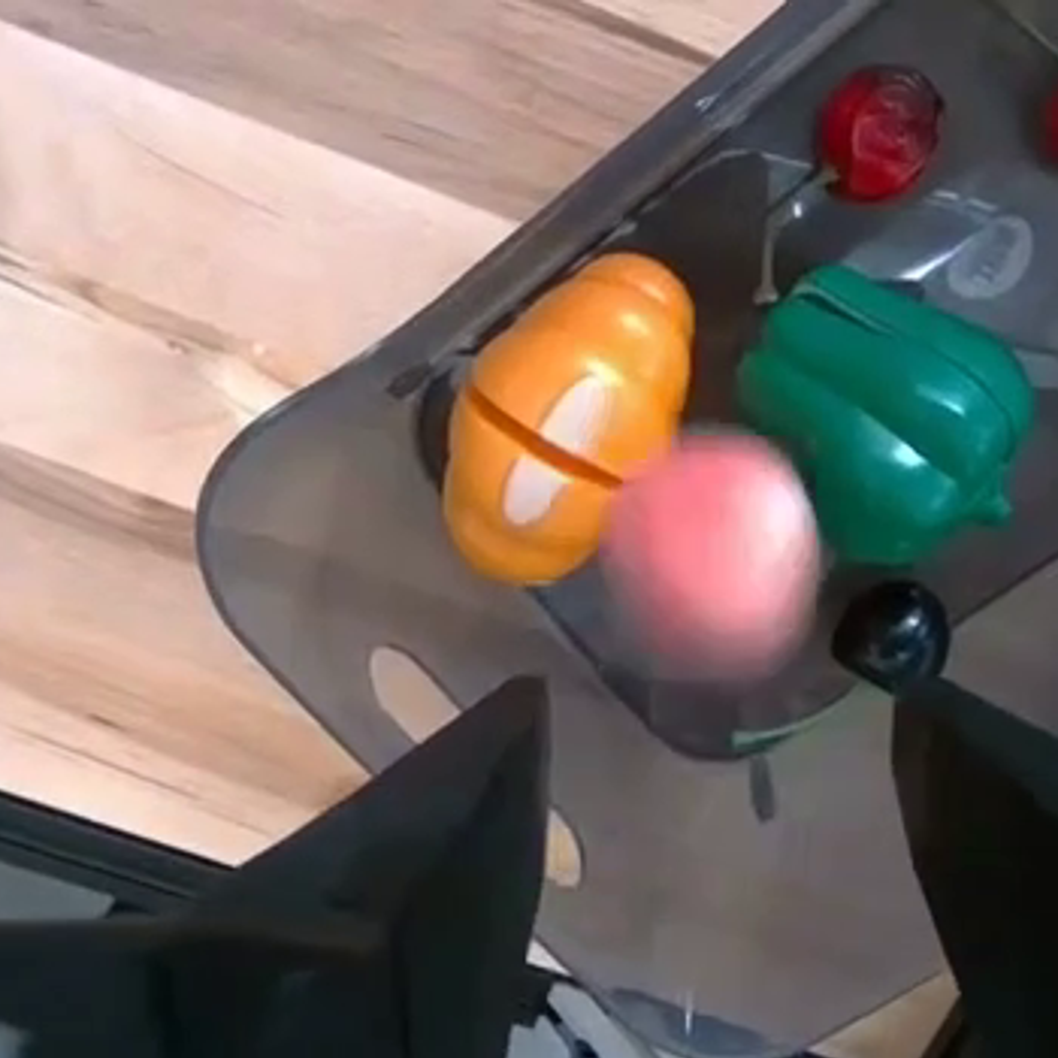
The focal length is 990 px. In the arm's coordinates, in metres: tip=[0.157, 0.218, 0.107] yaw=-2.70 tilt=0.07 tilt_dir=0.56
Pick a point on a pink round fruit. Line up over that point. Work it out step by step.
Pink round fruit: pixel (714, 527)
Spot straight below the gripper: (730, 509)
Error right in the picture ≈ -0.003 m
Error up in the picture ≈ -0.003 m
Picture right, in the arm's axes = (cos(yaw), sin(yaw)) = (cos(-2.70), sin(-2.70)) = (-0.904, -0.427)
Picture up, in the arm's axes = (-sin(yaw), cos(yaw)) = (0.427, -0.904)
Move = error right × picture right + error up × picture up = -0.003 × (-0.904, -0.427) + (-0.003) × (0.427, -0.904) = (0.001, 0.004) m
New position = tip + move = (0.157, 0.218) + (0.001, 0.004) = (0.158, 0.222) m
Length of the move = √(0.001² + 0.004²) = 0.004 m
Lined up before the move (within 0.02 m)? 0.004 < 0.02, so yes
